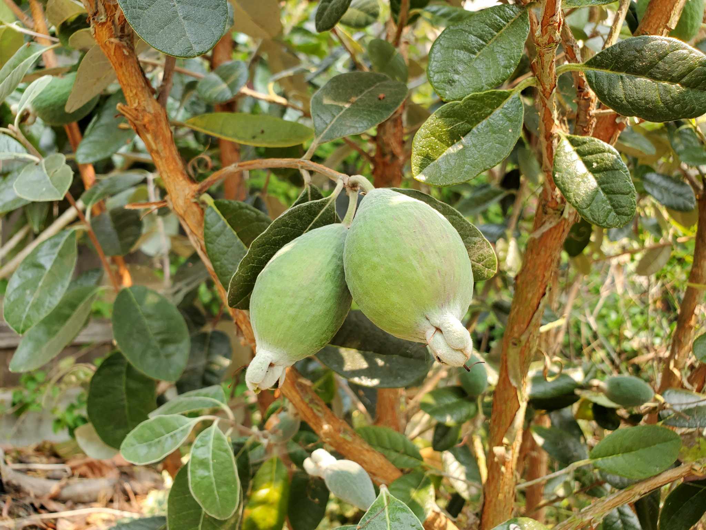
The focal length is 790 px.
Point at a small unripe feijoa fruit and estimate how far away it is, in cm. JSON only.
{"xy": [411, 273], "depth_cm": 23.5}
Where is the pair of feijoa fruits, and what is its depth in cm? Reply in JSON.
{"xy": [371, 275], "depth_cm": 23.9}
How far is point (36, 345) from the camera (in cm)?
44.1
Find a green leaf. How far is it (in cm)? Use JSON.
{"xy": [251, 129], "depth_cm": 36.6}
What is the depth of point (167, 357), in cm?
42.9
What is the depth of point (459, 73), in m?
0.28
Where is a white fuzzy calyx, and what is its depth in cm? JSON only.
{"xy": [449, 340], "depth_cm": 23.7}
